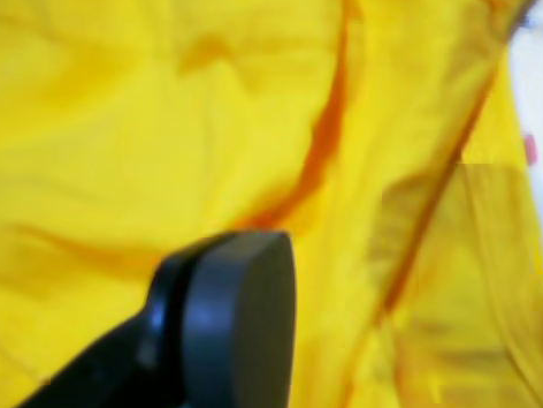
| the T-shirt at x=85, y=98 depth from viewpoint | 22.5 cm. |
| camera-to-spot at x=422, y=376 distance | 14.8 cm. |
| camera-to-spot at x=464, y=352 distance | 14.2 cm. |
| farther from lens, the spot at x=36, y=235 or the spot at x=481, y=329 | The spot at x=36, y=235. |
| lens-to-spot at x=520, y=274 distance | 13.5 cm. |
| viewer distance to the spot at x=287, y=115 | 17.4 cm. |
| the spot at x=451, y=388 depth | 14.3 cm. |
